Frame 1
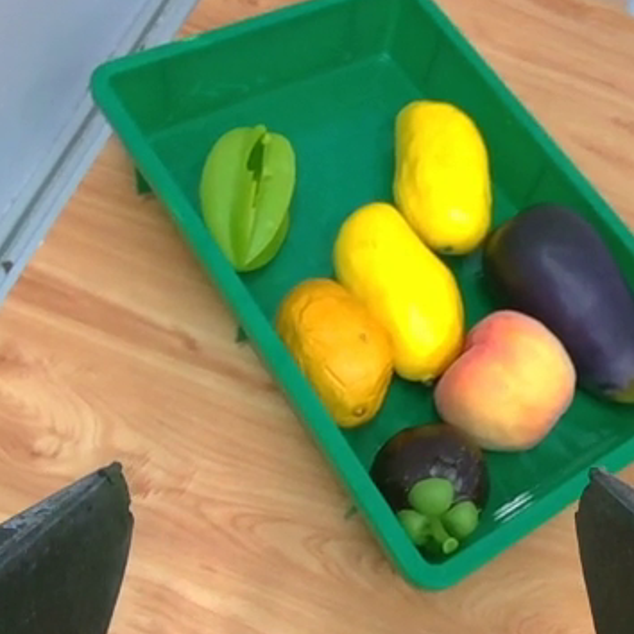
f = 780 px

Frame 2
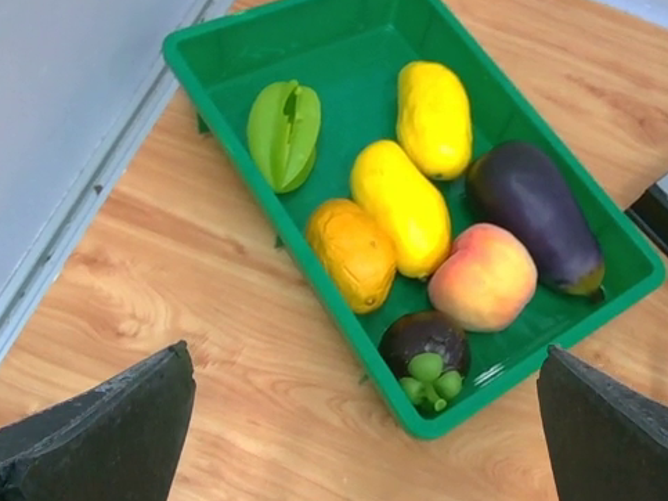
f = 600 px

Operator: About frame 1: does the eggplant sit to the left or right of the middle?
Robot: Right
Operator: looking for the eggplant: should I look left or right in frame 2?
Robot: Right
